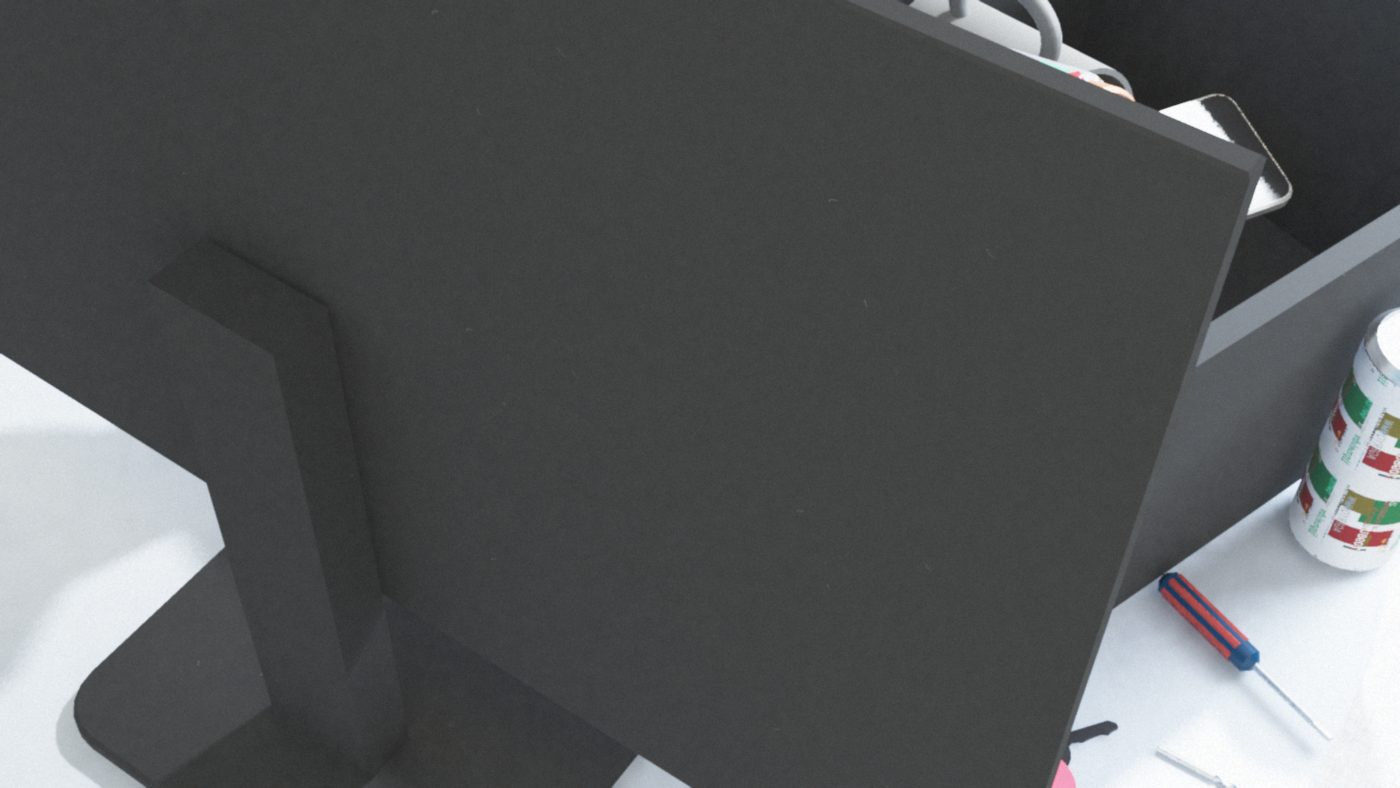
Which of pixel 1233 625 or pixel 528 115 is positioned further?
pixel 1233 625

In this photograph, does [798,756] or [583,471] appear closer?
[583,471]

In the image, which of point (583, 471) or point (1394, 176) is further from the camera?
point (1394, 176)

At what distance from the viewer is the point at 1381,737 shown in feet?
5.141

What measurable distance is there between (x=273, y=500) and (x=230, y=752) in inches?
7.38

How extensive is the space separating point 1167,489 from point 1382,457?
9.9cm

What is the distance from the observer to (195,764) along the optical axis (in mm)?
781

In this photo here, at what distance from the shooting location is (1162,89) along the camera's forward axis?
1048 millimetres

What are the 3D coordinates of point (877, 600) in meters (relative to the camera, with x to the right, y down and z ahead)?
(0.049, 0.058, 0.512)

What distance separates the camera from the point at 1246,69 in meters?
0.988

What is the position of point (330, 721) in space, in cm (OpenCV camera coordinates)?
(-15.3, 13.6, 76.0)

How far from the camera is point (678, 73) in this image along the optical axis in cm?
42.1

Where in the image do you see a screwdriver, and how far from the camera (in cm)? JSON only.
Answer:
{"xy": [1224, 636], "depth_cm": 83.3}

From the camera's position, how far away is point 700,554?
21.74 inches

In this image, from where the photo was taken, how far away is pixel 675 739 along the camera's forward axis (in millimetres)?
643

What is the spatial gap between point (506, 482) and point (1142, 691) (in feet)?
1.199

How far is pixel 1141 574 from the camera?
849 mm

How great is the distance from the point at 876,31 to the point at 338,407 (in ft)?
0.988
